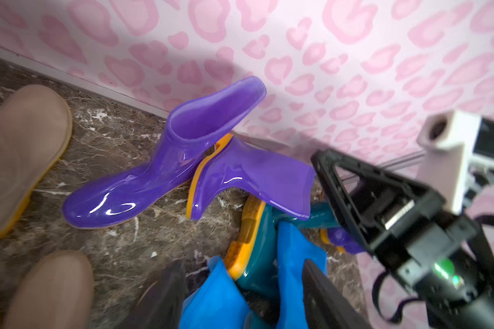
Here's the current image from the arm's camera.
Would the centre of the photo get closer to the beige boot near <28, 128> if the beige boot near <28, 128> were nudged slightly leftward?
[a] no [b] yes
a
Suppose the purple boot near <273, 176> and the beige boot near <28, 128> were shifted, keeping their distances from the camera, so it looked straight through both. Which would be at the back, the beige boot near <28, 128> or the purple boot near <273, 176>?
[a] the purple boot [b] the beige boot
a
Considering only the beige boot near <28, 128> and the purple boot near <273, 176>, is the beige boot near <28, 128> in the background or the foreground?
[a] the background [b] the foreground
b
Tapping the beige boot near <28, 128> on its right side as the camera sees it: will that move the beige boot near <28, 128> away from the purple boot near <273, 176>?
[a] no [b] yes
b
